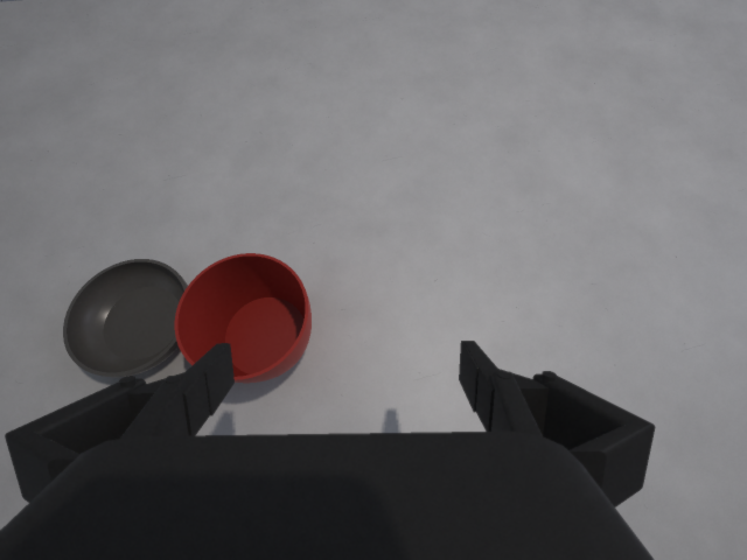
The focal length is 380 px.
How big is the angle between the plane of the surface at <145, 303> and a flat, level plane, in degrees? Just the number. 0
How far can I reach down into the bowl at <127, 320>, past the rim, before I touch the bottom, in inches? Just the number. 0.8
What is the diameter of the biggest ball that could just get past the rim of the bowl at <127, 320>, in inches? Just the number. 3.3
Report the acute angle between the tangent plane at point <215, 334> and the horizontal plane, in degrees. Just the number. 76
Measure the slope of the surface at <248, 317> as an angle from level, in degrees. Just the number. 0
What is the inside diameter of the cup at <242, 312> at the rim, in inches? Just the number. 3.1
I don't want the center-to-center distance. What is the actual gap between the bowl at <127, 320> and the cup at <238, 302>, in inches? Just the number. 0.6
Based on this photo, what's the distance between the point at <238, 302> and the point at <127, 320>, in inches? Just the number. 3.5
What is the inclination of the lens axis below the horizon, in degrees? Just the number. 67
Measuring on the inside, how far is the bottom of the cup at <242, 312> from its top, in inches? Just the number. 2.2
